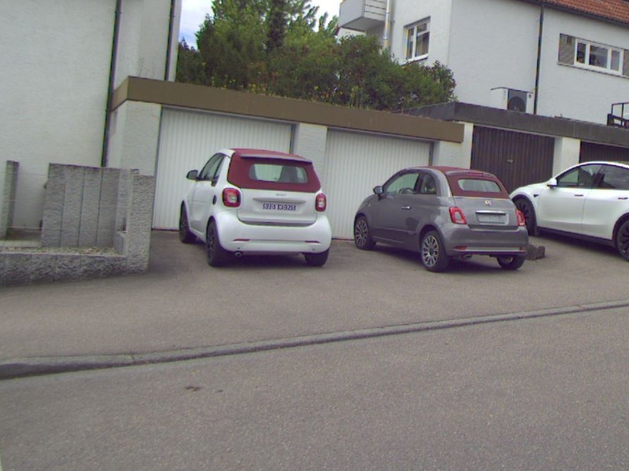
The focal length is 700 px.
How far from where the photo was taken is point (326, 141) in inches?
525

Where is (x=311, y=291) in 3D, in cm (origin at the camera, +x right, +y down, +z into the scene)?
(-2, 63, 835)

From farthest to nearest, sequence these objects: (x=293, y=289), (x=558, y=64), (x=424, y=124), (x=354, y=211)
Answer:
(x=558, y=64) → (x=424, y=124) → (x=354, y=211) → (x=293, y=289)

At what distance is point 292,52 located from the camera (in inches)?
753

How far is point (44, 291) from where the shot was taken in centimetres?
808

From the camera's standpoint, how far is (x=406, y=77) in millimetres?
19478

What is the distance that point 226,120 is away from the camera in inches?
497

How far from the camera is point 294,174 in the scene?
31.8ft

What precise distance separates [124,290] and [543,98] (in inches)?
711

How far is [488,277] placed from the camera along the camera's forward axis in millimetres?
9465

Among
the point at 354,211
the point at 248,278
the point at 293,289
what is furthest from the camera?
the point at 354,211

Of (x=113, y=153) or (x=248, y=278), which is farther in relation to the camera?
(x=113, y=153)

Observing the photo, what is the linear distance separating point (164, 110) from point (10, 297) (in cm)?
522

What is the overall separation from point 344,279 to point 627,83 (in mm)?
19346

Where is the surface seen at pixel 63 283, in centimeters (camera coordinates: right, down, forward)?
(-283, 51, 843)

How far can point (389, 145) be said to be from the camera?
45.3ft

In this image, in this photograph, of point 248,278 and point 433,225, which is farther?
point 433,225

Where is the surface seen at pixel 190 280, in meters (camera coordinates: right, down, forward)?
(-1.44, 0.50, 8.61)

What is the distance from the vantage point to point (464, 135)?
47.8ft

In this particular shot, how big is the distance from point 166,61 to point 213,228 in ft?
30.0

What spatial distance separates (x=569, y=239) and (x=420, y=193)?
405 centimetres

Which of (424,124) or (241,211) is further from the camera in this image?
(424,124)

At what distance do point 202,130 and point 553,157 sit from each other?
812cm
